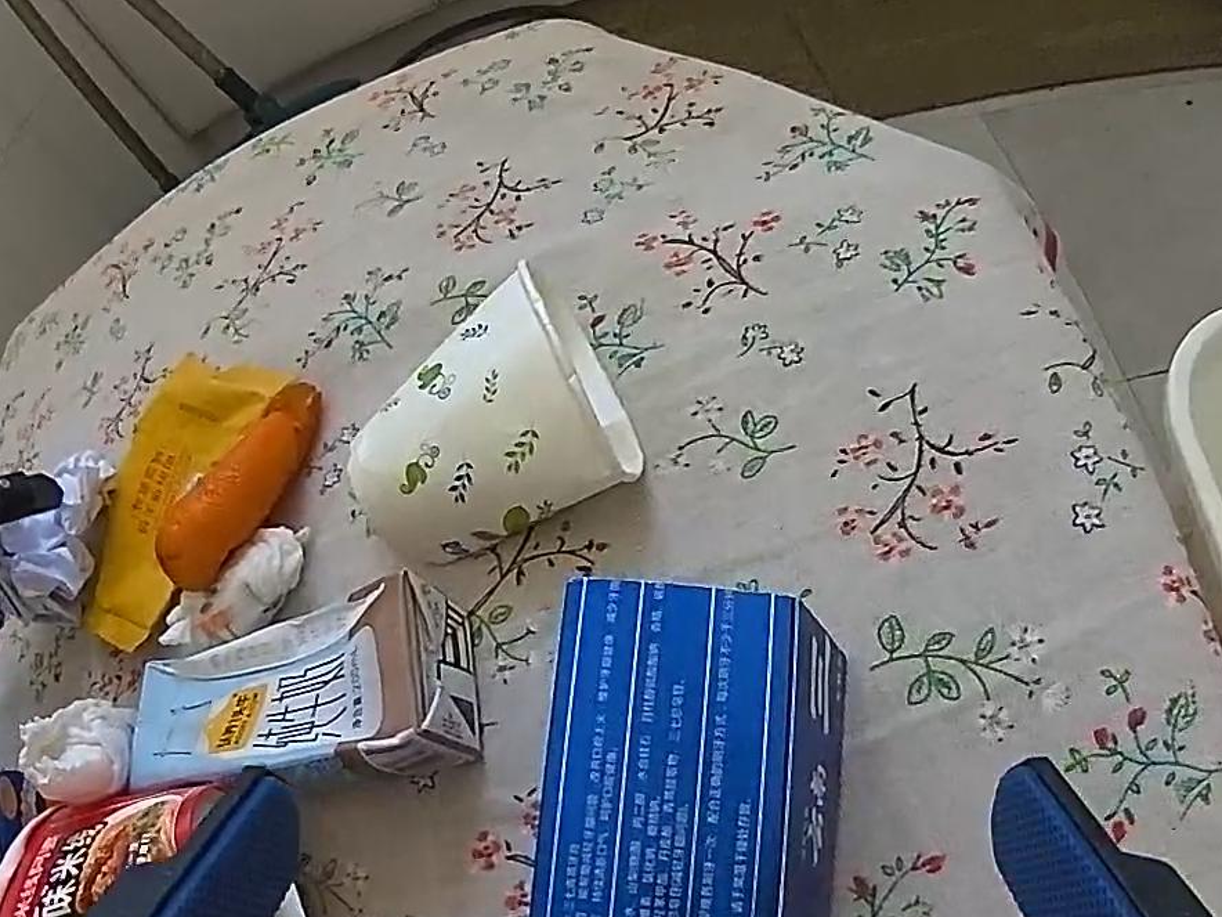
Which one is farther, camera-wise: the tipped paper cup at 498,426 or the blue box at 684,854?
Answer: the tipped paper cup
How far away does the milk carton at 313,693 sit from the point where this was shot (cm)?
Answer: 23.4cm
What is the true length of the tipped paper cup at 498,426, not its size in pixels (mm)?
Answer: 93mm
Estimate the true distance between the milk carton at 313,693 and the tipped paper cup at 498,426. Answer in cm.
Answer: 9.5cm
